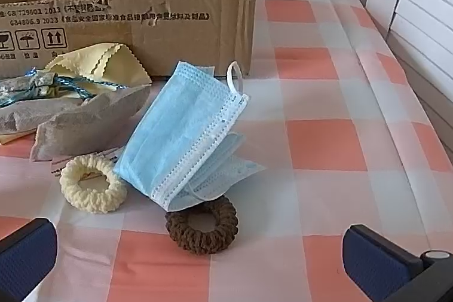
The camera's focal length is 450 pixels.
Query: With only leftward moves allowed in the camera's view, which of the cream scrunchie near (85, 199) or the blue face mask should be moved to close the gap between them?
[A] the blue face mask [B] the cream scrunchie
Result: [A]
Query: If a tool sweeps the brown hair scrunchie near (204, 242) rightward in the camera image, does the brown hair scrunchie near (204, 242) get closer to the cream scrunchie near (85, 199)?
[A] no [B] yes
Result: [A]
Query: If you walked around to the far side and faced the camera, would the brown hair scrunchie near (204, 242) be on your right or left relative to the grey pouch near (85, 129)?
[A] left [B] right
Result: [A]
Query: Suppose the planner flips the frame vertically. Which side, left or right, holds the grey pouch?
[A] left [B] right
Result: [A]
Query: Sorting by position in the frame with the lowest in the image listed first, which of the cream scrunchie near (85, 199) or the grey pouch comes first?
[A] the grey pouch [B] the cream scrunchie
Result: [B]
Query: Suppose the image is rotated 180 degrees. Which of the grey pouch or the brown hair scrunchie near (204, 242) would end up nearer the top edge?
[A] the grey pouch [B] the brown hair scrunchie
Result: [B]
